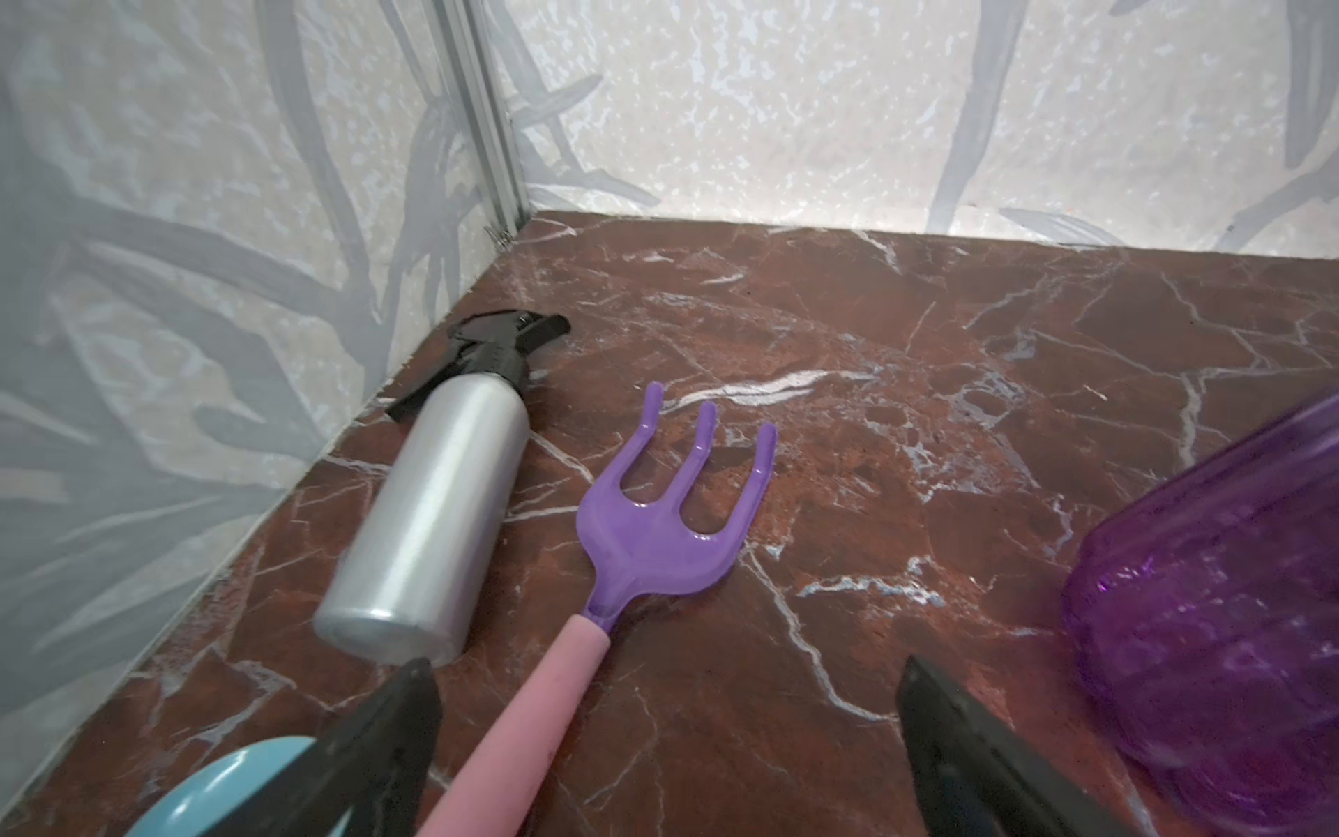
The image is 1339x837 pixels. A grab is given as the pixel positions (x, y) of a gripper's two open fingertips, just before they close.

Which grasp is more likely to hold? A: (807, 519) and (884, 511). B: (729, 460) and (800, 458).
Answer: B

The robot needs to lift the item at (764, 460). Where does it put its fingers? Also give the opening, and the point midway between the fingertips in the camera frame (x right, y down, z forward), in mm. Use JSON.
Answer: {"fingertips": [[733, 462], [796, 466]], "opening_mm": 29, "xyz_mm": [46, 21, 222]}

